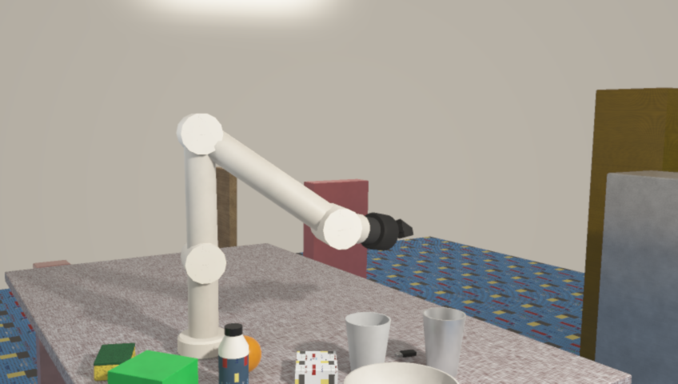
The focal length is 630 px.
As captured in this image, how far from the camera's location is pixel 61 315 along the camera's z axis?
1.439 metres

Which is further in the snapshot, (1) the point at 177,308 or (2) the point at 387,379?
(1) the point at 177,308

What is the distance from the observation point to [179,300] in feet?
5.161

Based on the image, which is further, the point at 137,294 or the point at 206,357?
the point at 137,294

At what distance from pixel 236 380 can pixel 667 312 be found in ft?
4.439

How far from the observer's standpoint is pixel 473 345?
1292 mm

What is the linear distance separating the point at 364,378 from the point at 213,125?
52.0 cm

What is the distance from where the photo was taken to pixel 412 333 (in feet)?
4.458

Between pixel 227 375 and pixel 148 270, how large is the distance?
3.055 feet

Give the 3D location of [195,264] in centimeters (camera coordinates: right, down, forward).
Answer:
(-26.7, 13.5, 116.9)

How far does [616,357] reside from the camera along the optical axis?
1941 millimetres

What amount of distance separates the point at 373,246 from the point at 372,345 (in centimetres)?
22.9

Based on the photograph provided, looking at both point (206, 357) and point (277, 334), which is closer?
point (206, 357)

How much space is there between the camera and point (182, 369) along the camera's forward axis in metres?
0.982

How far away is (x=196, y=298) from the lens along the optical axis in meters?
1.194

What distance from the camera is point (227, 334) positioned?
102.7 centimetres

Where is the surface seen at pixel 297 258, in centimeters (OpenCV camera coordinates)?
(-13.8, 21.7, 207.2)
